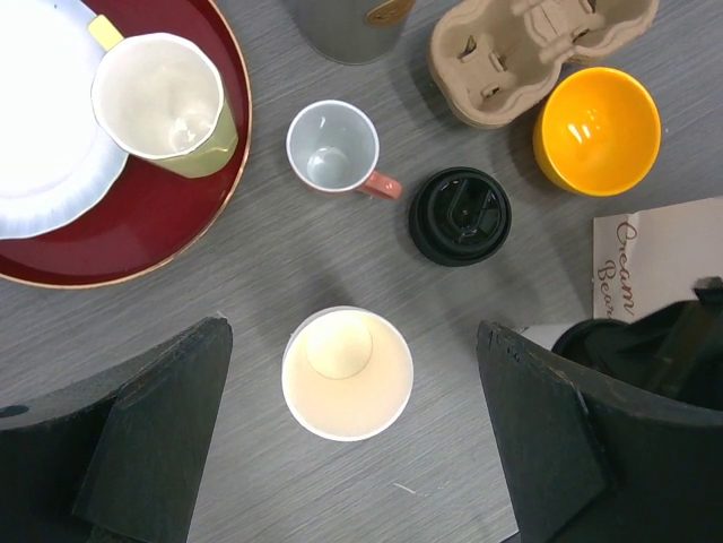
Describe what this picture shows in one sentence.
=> A black two-fingered gripper is held above a grey wood-grain surface scattered with cups, a bowl, plates, a black lid and a cardboard carrier.
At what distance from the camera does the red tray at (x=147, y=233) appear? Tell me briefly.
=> From the lens, the red tray at (x=147, y=233) is about 39.4 cm away.
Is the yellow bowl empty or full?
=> Empty
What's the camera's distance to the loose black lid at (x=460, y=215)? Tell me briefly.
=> The camera is separated from the loose black lid at (x=460, y=215) by 39.2 cm.
